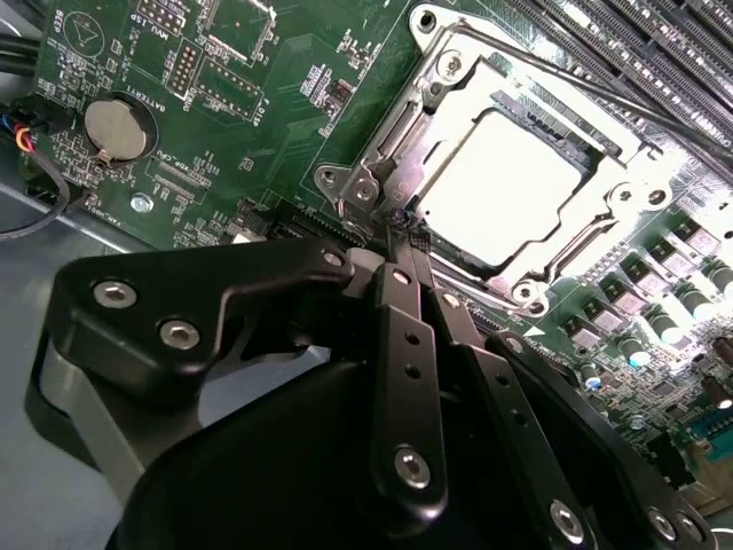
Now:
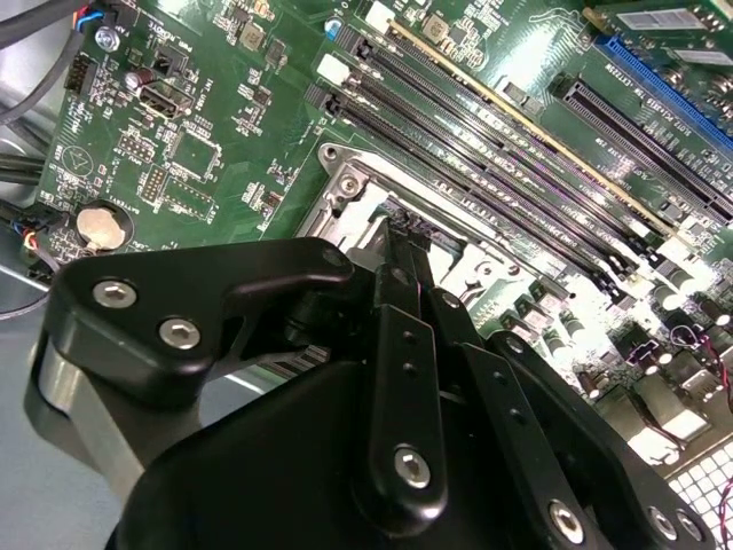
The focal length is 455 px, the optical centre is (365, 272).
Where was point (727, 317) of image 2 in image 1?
out of view
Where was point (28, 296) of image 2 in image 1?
[26, 217]
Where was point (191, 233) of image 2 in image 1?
[232, 140]
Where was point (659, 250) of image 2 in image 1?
out of view
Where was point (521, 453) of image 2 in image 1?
on the gripper
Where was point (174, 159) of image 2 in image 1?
[212, 31]
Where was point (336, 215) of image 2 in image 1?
[428, 112]
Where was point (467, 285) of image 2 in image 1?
[594, 216]
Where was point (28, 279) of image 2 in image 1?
[26, 197]
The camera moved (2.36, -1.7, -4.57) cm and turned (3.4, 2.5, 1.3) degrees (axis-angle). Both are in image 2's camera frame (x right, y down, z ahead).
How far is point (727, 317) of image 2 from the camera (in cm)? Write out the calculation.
Same point in image 1: out of view, so can't triangulate
Depth ≈ 19.6 cm
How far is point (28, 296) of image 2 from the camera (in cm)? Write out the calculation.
Same point in image 1: (26, 217)
Lens distortion: small
Without the rotation = (26, 217) rotated by (-3.4, -2.5, -1.3) degrees = (-5, 251)
Parallax in y = 251 − 296 = -45 px
Pixels from centre = 251 − 272 = -21 px
Depth = (focal length × move down − pixels from centre × move ahead) / parallax = (455 × (-1.7) − (-21) × (-4.57)) / (-45) = (-773.5 − 95.97) / (-45) = -869.47 / (-45) = 19.3 cm
